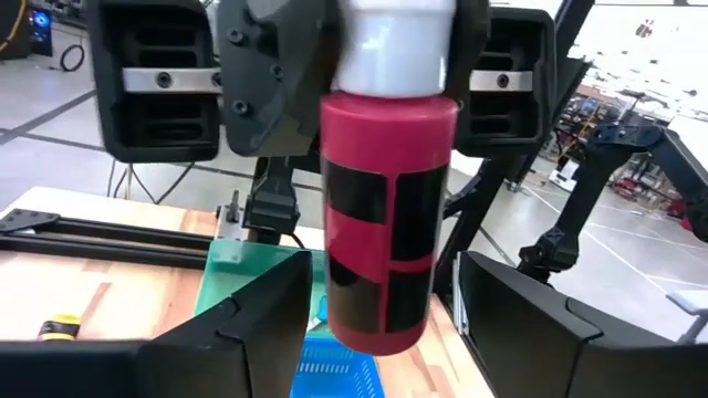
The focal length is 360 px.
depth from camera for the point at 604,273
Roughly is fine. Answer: About 3.1 m.
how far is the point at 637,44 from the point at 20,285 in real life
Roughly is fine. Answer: About 5.3 m.
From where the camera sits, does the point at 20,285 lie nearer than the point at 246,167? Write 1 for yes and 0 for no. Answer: 1
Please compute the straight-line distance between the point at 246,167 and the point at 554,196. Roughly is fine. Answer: About 3.9 m.
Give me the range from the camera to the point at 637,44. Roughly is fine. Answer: About 3.9 m.
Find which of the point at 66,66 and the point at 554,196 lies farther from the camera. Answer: The point at 554,196.
